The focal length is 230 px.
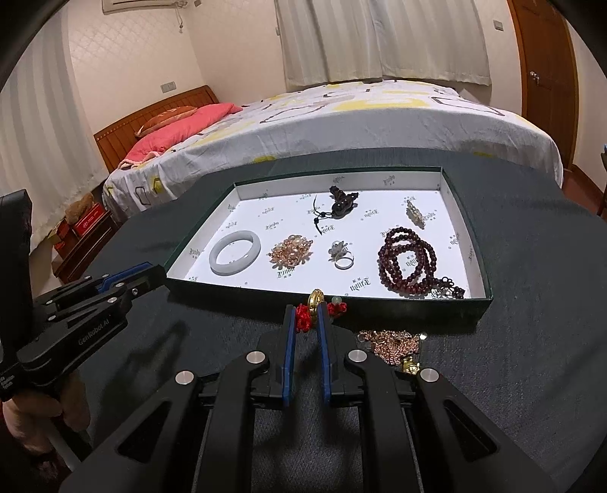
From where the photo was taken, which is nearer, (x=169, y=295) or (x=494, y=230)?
(x=494, y=230)

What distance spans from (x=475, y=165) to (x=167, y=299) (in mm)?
551

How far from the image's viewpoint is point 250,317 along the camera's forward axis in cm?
20.8

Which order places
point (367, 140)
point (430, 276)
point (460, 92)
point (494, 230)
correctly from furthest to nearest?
point (460, 92) > point (367, 140) > point (494, 230) > point (430, 276)

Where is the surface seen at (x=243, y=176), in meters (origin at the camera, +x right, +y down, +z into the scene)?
(-0.156, -0.192, 0.536)

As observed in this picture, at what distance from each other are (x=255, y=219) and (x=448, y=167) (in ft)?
1.154

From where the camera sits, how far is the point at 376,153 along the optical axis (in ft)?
1.478

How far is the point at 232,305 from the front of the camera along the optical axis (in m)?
0.220

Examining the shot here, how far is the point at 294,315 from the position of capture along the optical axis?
0.368 ft

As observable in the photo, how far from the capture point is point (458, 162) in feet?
1.169

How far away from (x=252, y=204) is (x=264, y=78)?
1968 millimetres

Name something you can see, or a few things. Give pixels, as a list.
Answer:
- red-corded charm (315, 302)

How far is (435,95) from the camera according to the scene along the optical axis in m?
0.651

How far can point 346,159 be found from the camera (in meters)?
0.457

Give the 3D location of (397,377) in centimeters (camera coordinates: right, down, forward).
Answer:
(3.3, 4.5, 7.2)

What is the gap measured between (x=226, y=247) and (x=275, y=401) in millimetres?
259

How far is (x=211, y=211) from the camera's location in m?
0.325

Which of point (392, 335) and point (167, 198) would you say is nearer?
point (392, 335)
